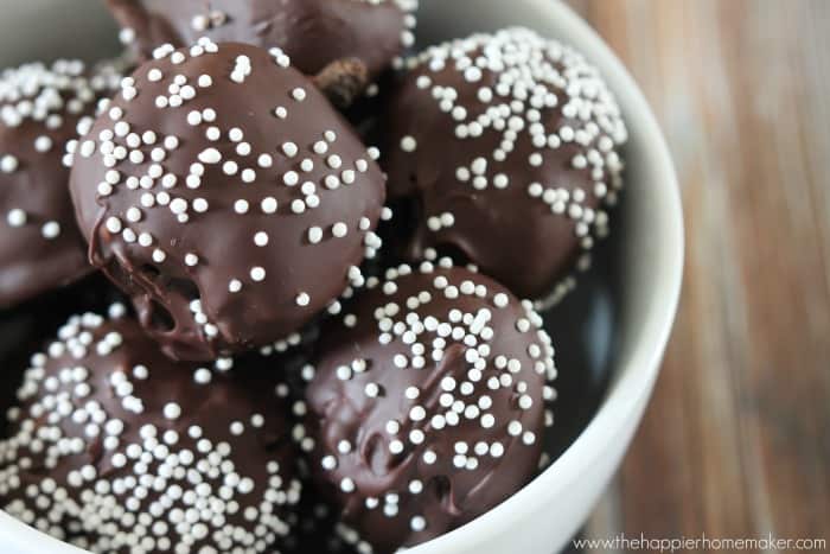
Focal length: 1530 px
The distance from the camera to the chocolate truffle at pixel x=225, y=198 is 15.7 cm.
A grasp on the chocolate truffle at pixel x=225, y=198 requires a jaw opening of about 3.2 cm.
